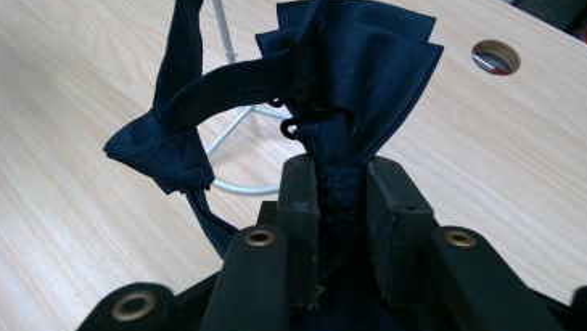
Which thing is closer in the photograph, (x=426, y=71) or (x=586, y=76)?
(x=426, y=71)

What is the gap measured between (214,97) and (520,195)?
287mm

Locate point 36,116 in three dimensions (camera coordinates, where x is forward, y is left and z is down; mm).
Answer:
(331, 238, -46)

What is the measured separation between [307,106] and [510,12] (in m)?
0.400

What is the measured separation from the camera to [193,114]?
0.095 meters

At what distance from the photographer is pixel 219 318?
5.2 centimetres

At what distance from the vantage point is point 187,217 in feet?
0.927

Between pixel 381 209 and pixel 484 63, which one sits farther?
pixel 484 63

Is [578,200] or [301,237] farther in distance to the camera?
[578,200]

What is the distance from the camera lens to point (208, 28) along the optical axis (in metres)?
0.376

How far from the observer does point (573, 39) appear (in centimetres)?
35.7

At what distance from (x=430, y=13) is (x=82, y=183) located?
0.384 m

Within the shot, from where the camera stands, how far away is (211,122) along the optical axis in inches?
12.68

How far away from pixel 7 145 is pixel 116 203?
123 millimetres

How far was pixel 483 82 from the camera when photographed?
1.100ft

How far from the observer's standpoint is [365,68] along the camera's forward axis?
0.095m

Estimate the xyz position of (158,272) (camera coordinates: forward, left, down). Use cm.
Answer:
(26.4, 10.0, 8.0)
